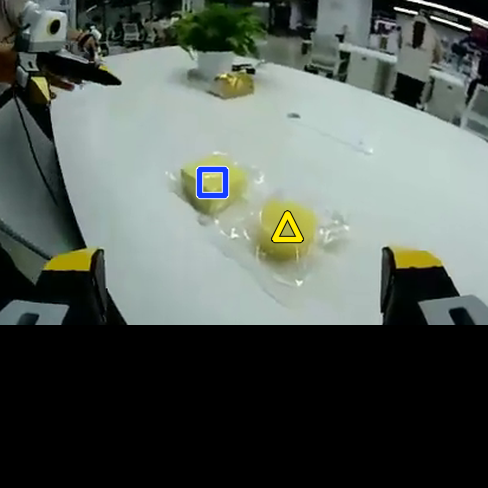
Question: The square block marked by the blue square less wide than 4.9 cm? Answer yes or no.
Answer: no

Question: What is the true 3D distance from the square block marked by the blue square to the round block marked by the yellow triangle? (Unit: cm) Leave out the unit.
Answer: 12.9

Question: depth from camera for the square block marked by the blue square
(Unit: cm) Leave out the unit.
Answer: 36.2

